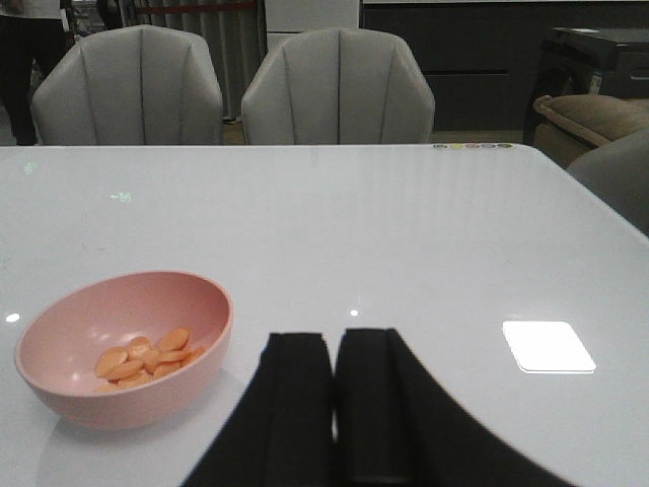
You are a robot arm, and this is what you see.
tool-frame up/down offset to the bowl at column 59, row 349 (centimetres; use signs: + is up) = -11.7
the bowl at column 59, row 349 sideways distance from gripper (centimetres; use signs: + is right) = -17.6
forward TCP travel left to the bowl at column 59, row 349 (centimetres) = 18.2
